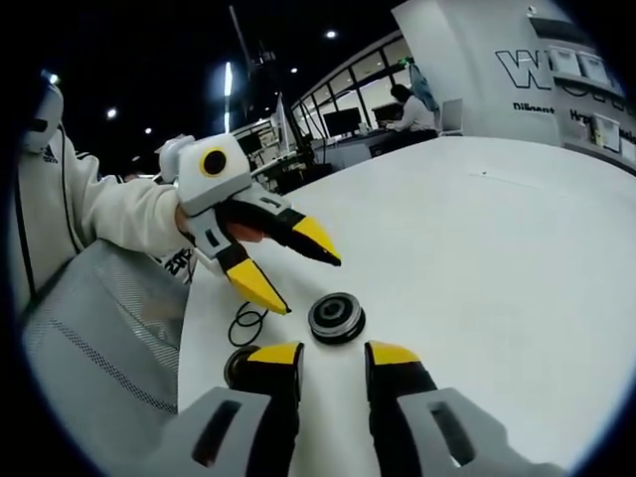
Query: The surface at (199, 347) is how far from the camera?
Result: around 179 mm
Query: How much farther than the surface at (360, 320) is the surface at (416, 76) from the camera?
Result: around 1487 mm
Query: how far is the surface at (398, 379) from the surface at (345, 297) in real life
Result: around 94 mm
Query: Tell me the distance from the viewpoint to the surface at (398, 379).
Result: around 68 mm
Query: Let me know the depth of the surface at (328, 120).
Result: around 2387 mm
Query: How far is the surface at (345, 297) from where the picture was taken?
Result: around 159 mm
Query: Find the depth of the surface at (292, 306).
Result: around 198 mm
